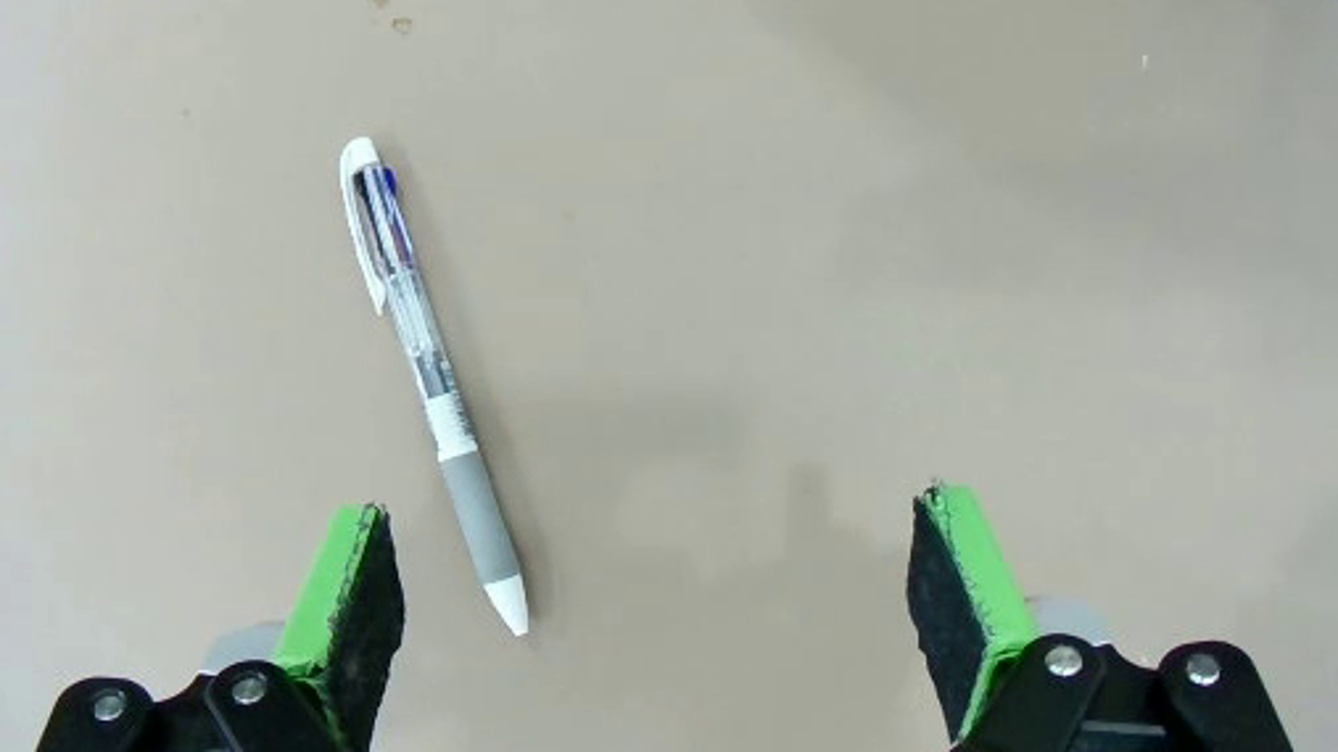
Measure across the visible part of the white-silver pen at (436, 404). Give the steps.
True size: about 14.2 cm
Edges: (351, 140), (511, 634)
Size in pixels = sqrt((511 - 351)^2 + (634 - 140)^2) = 519 px
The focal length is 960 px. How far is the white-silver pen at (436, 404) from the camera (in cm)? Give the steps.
Depth = focal length * true size / size in pixels = 960 * 14.2 / 519 = 26.3 cm
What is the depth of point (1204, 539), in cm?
21.9
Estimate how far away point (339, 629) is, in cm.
11.2
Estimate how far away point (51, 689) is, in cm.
26.2
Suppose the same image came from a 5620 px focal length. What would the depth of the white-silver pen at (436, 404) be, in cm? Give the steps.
Depth = focal length * true size / size in pixels = 5620 * 14.2 / 519 = 153.8 cm
